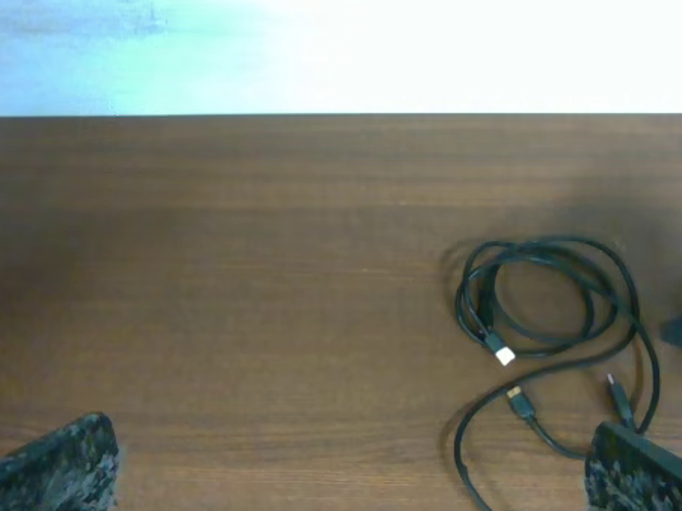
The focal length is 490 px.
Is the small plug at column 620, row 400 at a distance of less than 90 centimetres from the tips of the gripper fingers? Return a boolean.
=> true
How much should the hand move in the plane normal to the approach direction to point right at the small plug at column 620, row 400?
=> right: 23.4 centimetres, then down: 22.5 centimetres
